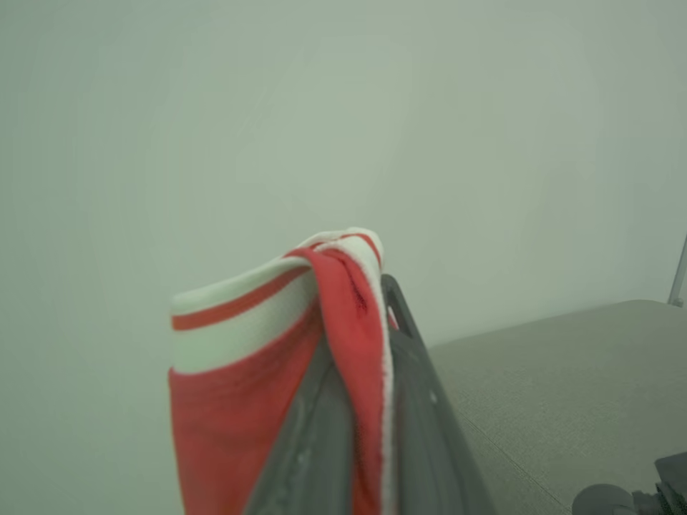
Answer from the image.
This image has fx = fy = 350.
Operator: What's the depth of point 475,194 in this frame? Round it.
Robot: 76 cm
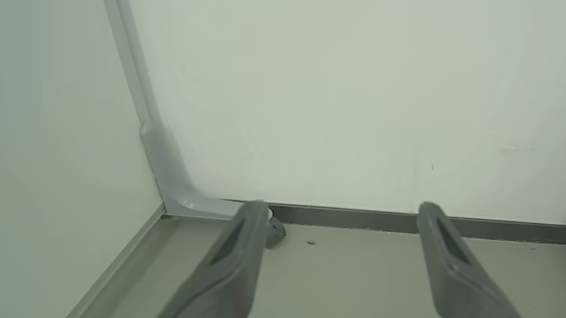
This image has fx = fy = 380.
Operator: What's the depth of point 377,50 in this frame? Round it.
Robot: 57 cm
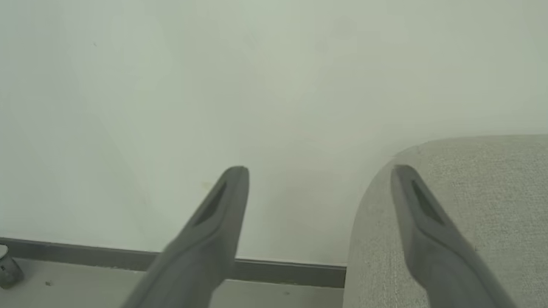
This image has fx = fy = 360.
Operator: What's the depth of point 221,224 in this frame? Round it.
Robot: 9 cm
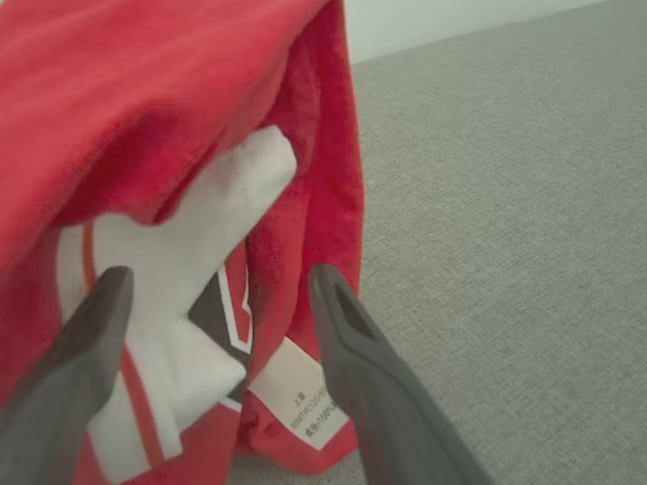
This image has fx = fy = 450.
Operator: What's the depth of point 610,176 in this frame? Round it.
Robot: 33 cm
